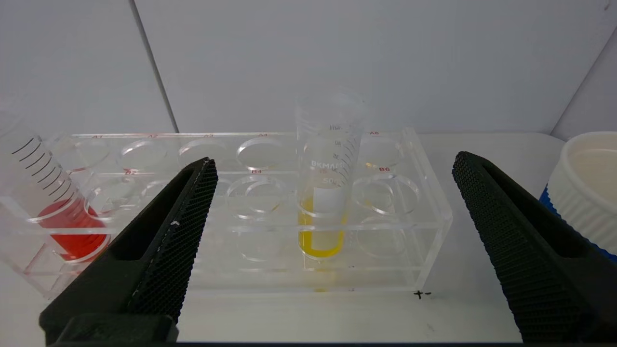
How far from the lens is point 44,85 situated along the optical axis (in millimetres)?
285

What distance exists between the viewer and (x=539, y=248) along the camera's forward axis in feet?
0.258

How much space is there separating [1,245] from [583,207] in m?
0.331

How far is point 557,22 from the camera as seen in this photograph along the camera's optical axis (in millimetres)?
262

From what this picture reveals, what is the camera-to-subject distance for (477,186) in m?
0.108

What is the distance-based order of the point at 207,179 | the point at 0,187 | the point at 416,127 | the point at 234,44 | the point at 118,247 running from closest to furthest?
the point at 118,247 < the point at 207,179 < the point at 0,187 < the point at 234,44 < the point at 416,127

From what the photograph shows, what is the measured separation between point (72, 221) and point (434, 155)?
0.284 meters

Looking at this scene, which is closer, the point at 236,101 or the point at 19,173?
the point at 19,173

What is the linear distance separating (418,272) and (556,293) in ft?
0.448

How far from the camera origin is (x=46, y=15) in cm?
24.6

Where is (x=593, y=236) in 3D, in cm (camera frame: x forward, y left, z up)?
(14.0, -12.7, -2.7)

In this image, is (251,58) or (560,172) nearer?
(560,172)

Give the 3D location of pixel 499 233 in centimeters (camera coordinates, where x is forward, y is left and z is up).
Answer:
(9.5, -5.8, -1.7)

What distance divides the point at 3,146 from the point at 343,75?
0.776 ft

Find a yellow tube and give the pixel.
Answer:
(328, 193)

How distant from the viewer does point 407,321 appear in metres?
0.184

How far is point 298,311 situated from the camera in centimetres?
18.9

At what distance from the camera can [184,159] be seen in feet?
0.682
